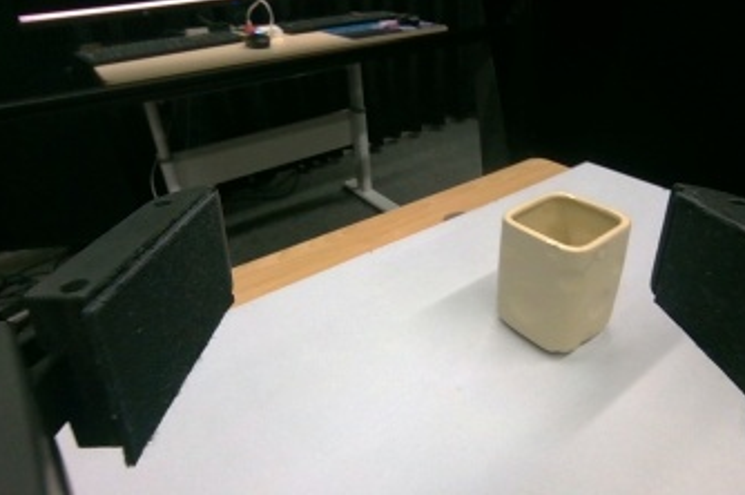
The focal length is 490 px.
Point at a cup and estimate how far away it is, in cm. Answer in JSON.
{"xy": [558, 268], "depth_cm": 36.0}
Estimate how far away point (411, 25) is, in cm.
152.2
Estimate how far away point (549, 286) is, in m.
0.37
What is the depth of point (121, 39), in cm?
160.5
